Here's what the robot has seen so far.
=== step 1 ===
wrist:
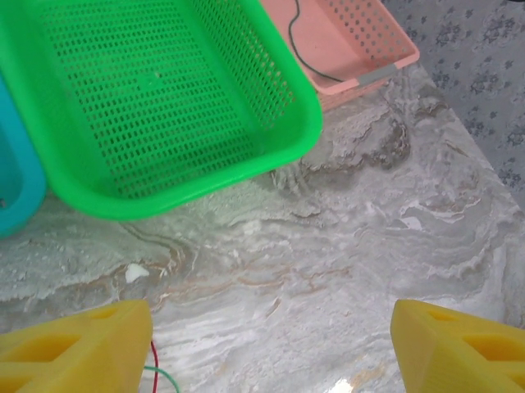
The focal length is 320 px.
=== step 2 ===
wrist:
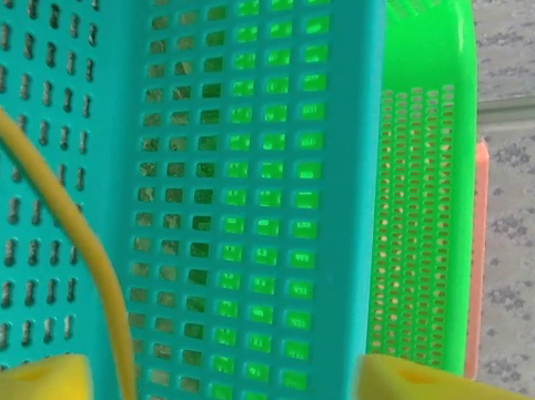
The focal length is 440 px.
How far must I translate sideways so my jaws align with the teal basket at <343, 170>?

About 4.1 cm right.

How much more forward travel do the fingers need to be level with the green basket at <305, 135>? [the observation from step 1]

25.3 cm more.

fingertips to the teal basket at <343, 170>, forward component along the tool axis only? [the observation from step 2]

Close to 7.1 cm.

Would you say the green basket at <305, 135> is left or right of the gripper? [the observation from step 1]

Right, no doubt.

